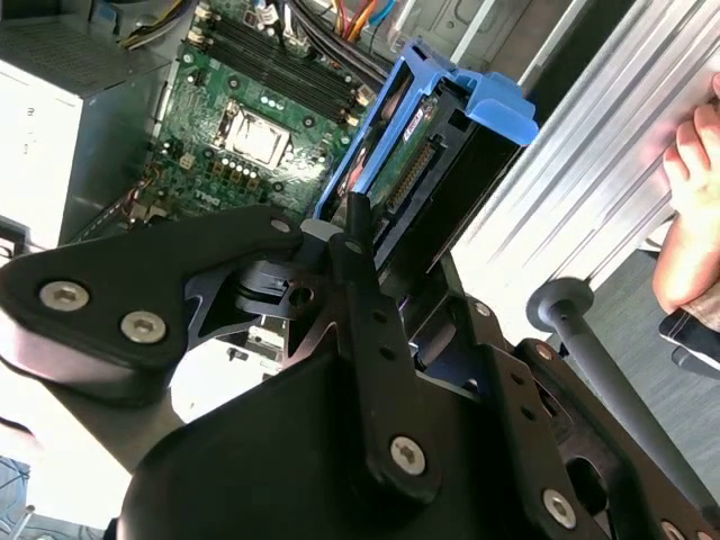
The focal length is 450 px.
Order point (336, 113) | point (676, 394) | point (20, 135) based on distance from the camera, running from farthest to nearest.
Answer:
point (676, 394) → point (336, 113) → point (20, 135)

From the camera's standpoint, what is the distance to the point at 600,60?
1.319 ft

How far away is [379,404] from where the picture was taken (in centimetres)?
7.0

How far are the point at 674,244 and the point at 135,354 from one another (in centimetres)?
62.8

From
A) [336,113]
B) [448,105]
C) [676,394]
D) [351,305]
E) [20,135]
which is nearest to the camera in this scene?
[351,305]

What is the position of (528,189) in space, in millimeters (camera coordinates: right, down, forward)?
(180, -83, 473)

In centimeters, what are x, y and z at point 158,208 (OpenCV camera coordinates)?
(-21.0, -6.1, 46.5)

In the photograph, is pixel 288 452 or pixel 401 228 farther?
pixel 401 228

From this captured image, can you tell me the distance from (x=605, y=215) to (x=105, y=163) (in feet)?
1.630

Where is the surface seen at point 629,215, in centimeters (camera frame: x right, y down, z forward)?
(29.9, -5.7, 48.8)

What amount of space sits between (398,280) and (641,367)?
205.5 cm

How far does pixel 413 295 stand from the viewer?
0.451 feet

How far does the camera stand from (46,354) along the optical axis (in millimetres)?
61

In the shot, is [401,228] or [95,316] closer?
[95,316]

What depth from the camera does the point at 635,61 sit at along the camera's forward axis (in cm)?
40.4

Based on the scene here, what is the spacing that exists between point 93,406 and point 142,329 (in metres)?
0.013

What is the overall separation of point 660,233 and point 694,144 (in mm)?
395

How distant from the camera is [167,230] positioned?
0.089 meters

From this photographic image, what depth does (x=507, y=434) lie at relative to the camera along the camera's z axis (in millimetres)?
78

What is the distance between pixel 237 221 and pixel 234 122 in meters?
0.348

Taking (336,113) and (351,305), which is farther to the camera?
(336,113)

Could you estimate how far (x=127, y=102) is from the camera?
348 millimetres

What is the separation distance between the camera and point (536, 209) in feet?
1.592
